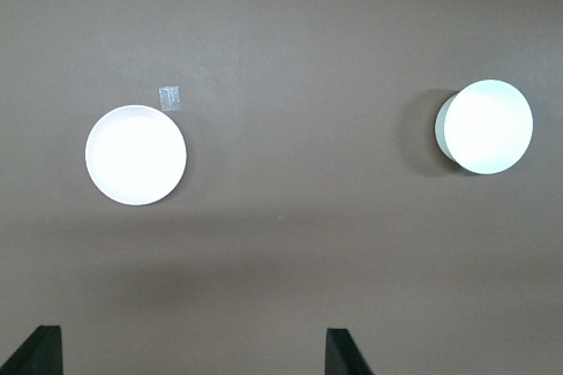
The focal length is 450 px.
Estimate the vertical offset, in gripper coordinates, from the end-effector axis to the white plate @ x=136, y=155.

4.2 centimetres up

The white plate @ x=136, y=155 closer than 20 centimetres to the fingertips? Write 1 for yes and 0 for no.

0

